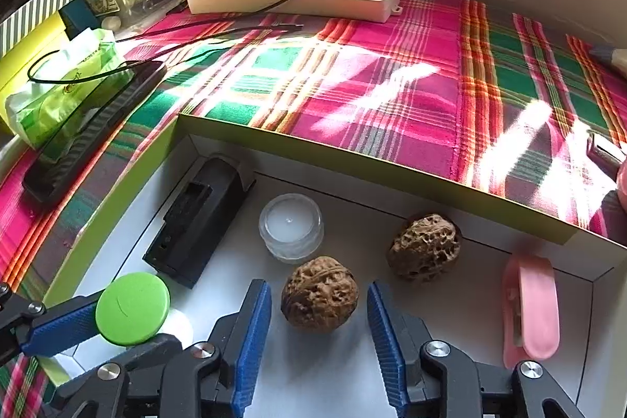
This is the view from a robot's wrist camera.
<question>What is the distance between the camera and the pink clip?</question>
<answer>Approx. 9.7 cm</answer>
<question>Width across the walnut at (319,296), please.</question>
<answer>Approx. 2.7 cm</answer>
